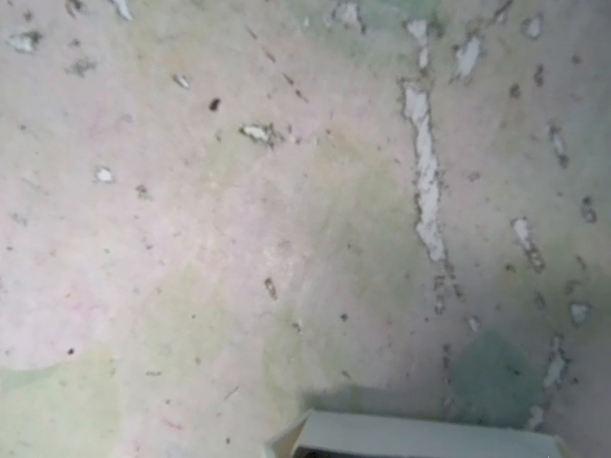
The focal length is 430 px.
In the actual world, pixel column 180, row 109 is how far from pixel column 0, row 450 in cm? Leave out the unit. Answer: 9.9
Let me know whether pixel column 486, row 202 is farther from the camera than 13 centimeters. (Y/N) Answer: N
pixel column 0, row 450 vs pixel column 231, row 7, which is further away Answer: pixel column 0, row 450
